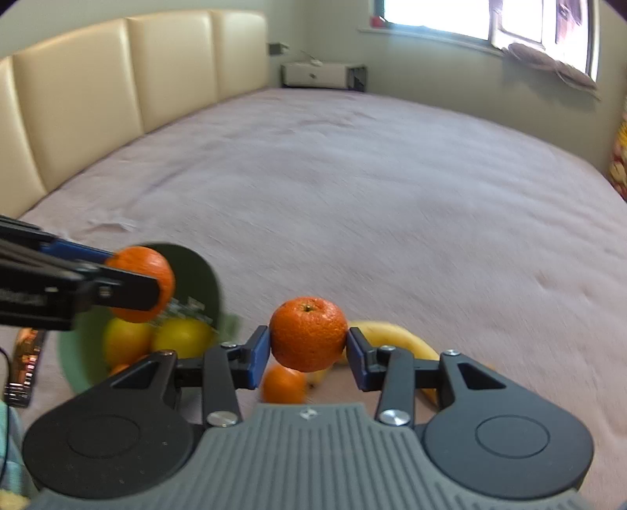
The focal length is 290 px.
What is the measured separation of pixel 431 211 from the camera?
493 mm

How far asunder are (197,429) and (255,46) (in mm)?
1772

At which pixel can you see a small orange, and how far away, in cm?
(283, 385), 24.2 cm

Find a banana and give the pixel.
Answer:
(395, 337)

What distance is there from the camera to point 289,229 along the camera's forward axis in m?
0.46

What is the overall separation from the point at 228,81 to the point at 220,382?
5.113 feet

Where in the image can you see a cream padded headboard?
[118,85]

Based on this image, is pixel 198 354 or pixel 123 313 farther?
pixel 198 354

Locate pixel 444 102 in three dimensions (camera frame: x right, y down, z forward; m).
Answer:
(0.953, -1.146, 1.688)

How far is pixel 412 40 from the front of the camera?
1.51 m

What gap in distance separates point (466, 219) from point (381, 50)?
188.5 centimetres

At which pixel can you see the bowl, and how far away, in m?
(79, 354), 0.232 m

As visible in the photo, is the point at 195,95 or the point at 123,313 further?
the point at 195,95

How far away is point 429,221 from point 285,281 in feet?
0.89

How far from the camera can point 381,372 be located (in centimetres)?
9.8

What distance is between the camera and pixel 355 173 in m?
0.61

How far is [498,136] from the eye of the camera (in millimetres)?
904

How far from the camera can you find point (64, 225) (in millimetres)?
513

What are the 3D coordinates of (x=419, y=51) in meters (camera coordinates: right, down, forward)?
(0.765, -1.483, 1.541)

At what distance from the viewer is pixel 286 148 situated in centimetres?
73.2

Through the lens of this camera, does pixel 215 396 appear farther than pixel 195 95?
No
